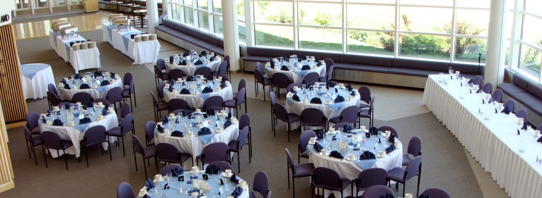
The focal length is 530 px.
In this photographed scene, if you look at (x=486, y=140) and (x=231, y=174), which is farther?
(x=486, y=140)

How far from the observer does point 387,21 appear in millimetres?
14633

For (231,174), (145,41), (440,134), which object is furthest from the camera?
(145,41)

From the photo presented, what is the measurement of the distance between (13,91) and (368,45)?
9312 millimetres

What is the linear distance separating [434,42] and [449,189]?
6.55 m

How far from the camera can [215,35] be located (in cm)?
1872

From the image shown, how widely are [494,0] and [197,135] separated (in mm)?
7485

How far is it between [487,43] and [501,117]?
11.8 ft

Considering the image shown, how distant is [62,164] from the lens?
10234 mm

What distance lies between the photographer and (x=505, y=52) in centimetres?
1227

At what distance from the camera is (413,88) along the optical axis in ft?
46.0

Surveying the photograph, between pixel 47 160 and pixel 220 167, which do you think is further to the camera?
pixel 47 160

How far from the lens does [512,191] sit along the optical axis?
8055mm

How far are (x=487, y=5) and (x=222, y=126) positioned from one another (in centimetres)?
783

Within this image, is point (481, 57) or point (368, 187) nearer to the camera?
point (368, 187)

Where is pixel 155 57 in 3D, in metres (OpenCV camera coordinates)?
(-3.92, -1.42, 18.00)

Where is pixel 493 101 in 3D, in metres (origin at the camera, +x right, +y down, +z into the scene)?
(4.28, 0.04, 10.18)

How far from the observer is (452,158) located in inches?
383

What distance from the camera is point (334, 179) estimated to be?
7668mm

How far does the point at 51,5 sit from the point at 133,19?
7914mm

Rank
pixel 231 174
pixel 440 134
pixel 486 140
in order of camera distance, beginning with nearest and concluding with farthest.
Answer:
pixel 231 174 < pixel 486 140 < pixel 440 134

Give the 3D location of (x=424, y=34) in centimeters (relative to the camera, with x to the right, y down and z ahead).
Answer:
(413, -174, 1425)

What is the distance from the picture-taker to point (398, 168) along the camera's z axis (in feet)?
26.8
